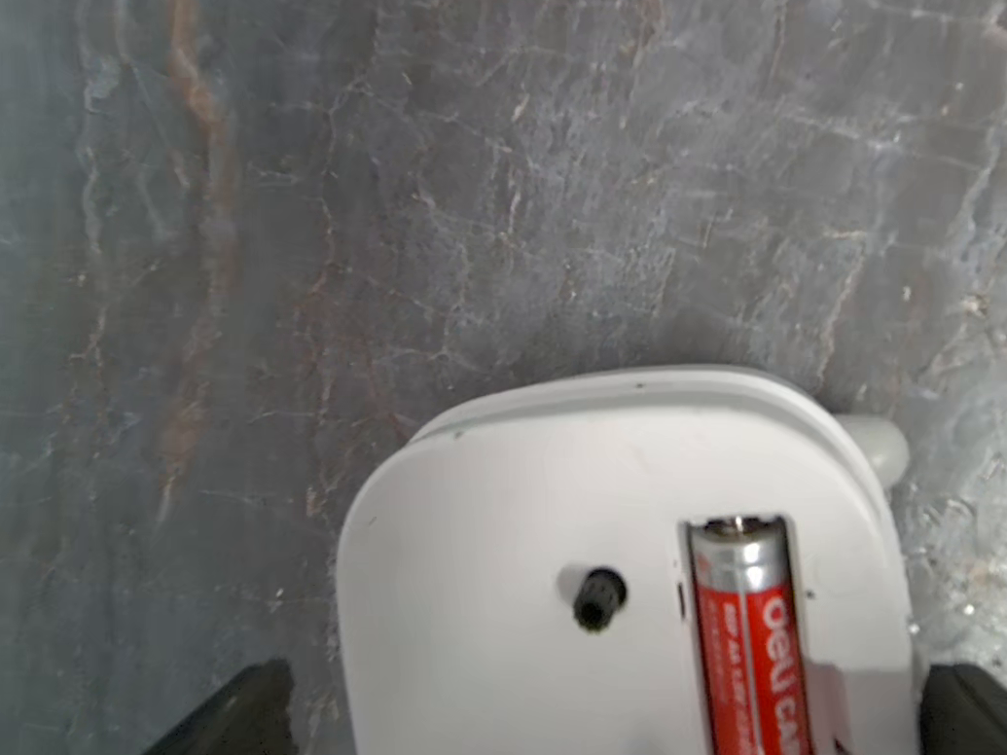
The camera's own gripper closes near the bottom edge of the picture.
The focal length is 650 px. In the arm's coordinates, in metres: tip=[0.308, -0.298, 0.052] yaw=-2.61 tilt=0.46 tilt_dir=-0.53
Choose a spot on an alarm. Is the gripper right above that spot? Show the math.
Alarm: at (560, 612)
Spot straight below the gripper: (602, 691)
Error right in the image ≈ -0.006 m
Error up in the image ≈ 0.011 m
Image right, in the arm's axes = (cos(yaw), sin(yaw)) = (cos(-2.61), sin(-2.61)) = (-0.862, -0.507)
Image up, in the arm's axes = (-sin(yaw), cos(yaw)) = (0.507, -0.862)
Move = error right × image right + error up × image up = -0.006 × (-0.862, -0.507) + 0.011 × (0.507, -0.862) = (0.011, -0.006) m
Target = tip + move = (0.308, -0.298) + (0.011, -0.006) = (0.319, -0.304) m
Length of the move = √(0.011² + (-0.006)²) = 0.013 m
Lined up (within 0.02 m)? 0.013 < 0.02, so yes
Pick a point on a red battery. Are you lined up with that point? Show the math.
Red battery: at (761, 705)
Spot straight below the gripper: (602, 691)
Error right in the image ≈ 0.023 m
Error up in the image ≈ 0.002 m
Image right, in the arm's axes = (cos(yaw), sin(yaw)) = (cos(-2.61), sin(-2.61)) = (-0.862, -0.507)
Image up, in the arm's axes = (-sin(yaw), cos(yaw)) = (0.507, -0.862)
Move = error right × image right + error up × image up = 0.023 × (-0.862, -0.507) + 0.002 × (0.507, -0.862) = (-0.019, -0.013) m
Target = tip + move = (0.308, -0.298) + (-0.019, -0.013) = (0.289, -0.311) m
Length of the move = √((-0.019)² + (-0.013)²) = 0.023 m
Lined up (within 0.02 m)? 0.023 ≥ 0.02, so no
